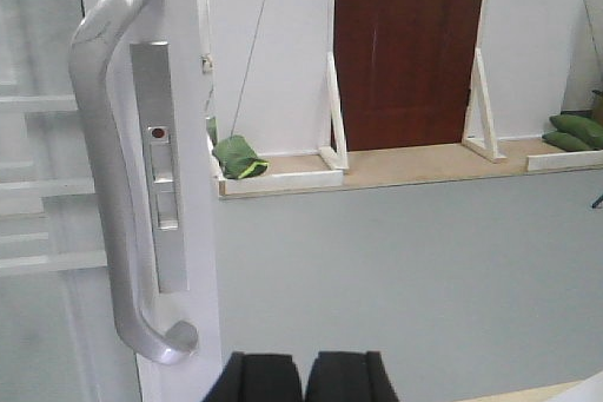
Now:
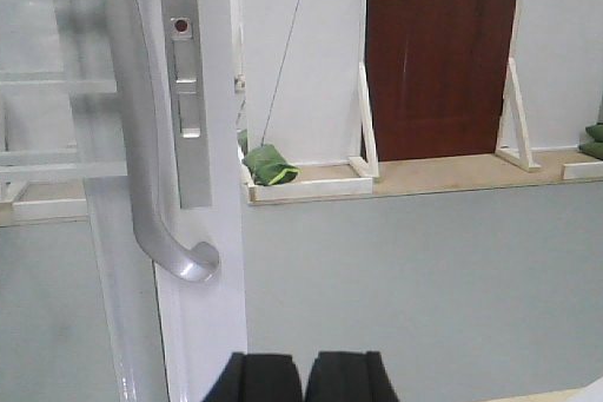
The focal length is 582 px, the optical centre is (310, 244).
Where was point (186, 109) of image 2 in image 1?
[164, 204]
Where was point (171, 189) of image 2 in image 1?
[149, 277]
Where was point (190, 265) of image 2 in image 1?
[169, 350]
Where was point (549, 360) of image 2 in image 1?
[510, 358]
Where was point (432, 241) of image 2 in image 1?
[401, 236]
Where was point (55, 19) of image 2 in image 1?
[34, 127]
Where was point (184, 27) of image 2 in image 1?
[161, 134]
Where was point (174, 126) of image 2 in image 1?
[152, 220]
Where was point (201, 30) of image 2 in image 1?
[178, 134]
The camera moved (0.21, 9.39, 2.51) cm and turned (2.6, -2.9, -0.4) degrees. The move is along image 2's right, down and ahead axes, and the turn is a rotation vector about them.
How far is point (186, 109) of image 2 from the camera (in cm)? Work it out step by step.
Same point in image 1: (164, 204)
Lens distortion: small
With the camera's turn undone = (164, 204) rotated by (-2.6, 2.9, 0.4) degrees = (195, 230)
Disparity in y = 230 - 109 = 121 px
Pixels from centre = 230 - 244 = -14 px
Depth = (focal length * move down - pixels from centre * move ahead) / disparity = (582 * 9.39 - (-14) * 2.51) / 121 = (5464.98 - (-35.14)) / 121 = 5500.12 / 121 = 45.5 cm
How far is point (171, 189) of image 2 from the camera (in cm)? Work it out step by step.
Same point in image 1: (149, 277)
Lens distortion: small
With the camera's turn undone = (149, 277) rotated by (-2.6, 2.9, 0.4) degrees = (179, 302)
Disparity in y = 302 - 189 = 113 px
Pixels from centre = 302 - 244 = 58 px
Depth = (focal length * move down - pixels from centre * move ahead) / disparity = (582 * 9.39 - 58 * 2.51) / 113 = (5464.98 - 145.58) / 113 = 5319.4 / 113 = 47.1 cm
